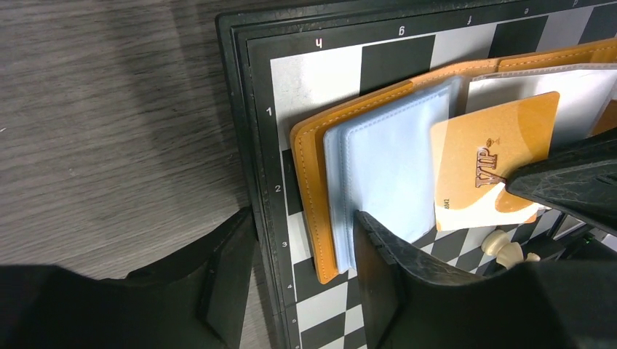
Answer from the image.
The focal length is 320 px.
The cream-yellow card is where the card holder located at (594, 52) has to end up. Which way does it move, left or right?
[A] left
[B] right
A
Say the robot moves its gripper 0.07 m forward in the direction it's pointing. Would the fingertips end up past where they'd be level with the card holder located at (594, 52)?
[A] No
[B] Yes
B
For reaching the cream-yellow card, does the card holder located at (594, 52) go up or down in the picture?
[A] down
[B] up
A
